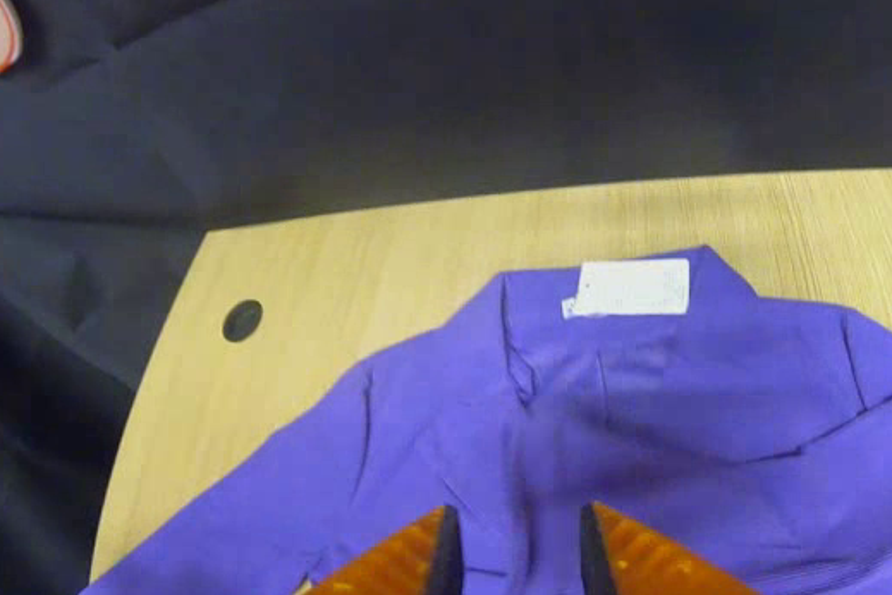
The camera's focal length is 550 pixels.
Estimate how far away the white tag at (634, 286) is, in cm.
43.3
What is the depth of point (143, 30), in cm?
27.8
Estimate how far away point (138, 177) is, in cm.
47.3
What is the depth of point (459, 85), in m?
0.35
